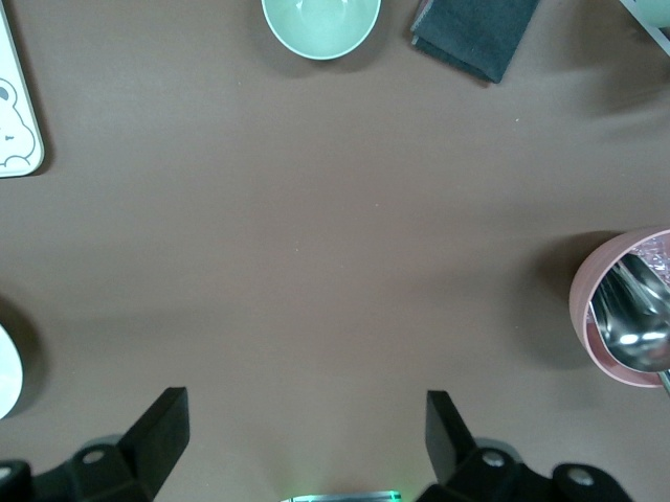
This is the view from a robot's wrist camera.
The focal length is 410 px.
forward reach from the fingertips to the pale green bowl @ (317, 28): 320 millimeters
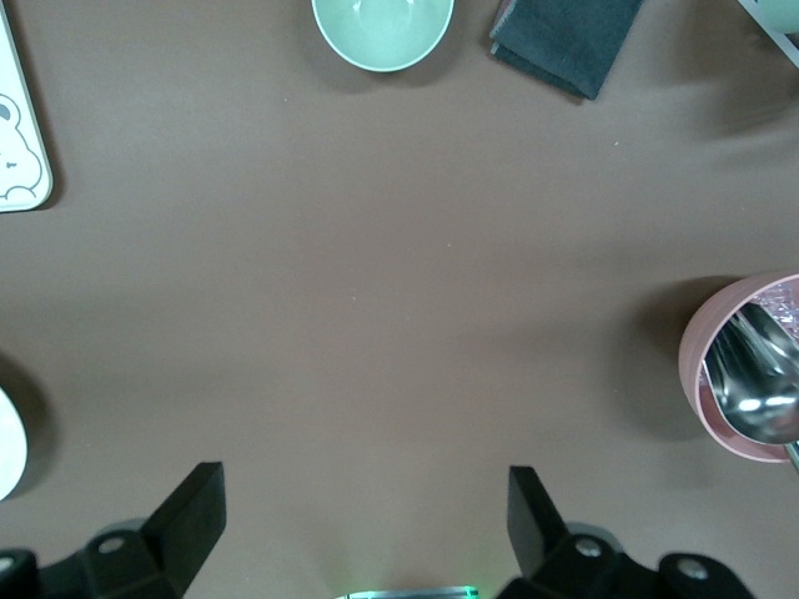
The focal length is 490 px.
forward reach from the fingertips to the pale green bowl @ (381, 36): 321 millimeters
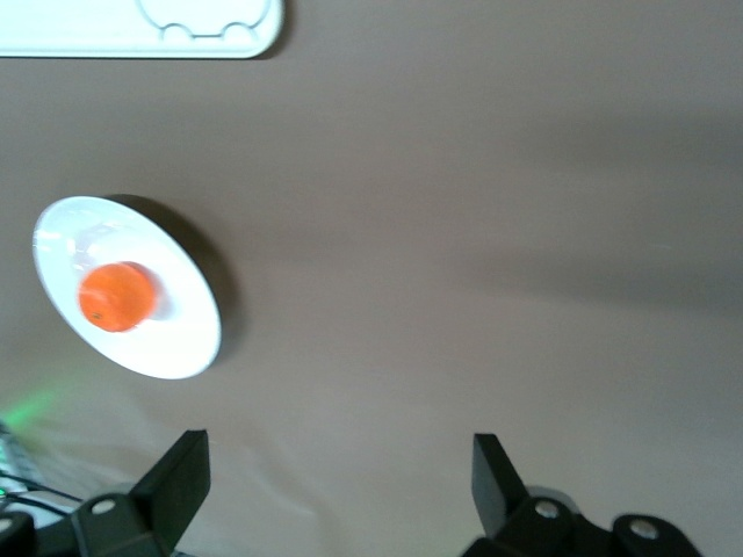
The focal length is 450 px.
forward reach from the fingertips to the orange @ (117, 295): 295 millimeters
